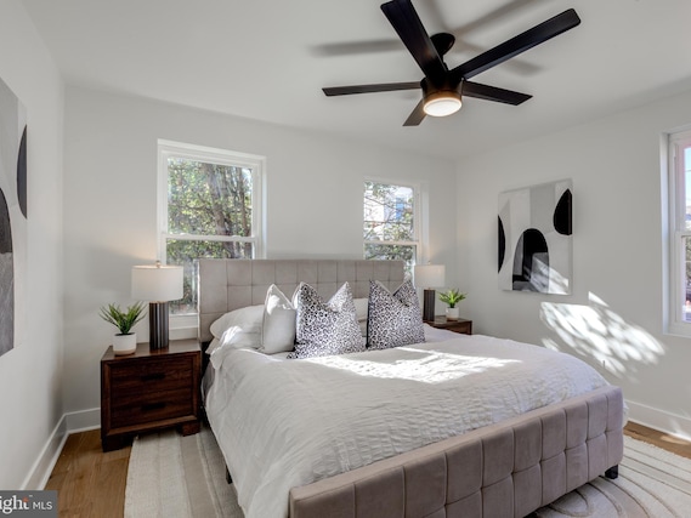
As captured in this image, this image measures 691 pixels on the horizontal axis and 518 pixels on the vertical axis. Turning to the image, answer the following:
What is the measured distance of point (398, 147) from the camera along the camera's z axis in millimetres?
4081

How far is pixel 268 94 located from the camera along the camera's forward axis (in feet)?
9.28

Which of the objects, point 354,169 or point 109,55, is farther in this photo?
point 354,169

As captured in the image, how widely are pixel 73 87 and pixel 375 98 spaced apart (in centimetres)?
227

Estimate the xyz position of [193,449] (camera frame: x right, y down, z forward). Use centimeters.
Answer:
(-101, 128, 248)

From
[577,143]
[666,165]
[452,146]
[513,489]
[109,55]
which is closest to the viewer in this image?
[513,489]

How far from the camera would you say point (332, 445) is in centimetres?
129

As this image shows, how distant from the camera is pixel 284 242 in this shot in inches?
139

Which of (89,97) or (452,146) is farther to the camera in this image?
(452,146)

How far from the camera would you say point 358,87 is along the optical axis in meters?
2.07

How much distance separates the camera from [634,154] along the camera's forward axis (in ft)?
9.62

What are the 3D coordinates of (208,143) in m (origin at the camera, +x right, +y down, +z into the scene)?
(-1.20, -1.01, 3.24)

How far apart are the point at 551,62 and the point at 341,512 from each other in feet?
8.90

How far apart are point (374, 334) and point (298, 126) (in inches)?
84.5

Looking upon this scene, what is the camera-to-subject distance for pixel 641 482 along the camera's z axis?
2.04m

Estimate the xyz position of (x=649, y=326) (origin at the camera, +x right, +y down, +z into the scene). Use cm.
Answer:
(247, 55, 283)

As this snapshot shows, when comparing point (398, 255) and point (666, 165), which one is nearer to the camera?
point (666, 165)

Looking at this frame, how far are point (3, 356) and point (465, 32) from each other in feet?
9.03

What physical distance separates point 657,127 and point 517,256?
159 centimetres

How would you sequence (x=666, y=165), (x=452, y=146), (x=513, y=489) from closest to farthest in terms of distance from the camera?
(x=513, y=489) → (x=666, y=165) → (x=452, y=146)

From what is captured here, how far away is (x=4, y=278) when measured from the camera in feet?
5.13

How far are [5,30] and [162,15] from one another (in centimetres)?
67

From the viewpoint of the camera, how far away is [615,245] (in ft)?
10.0
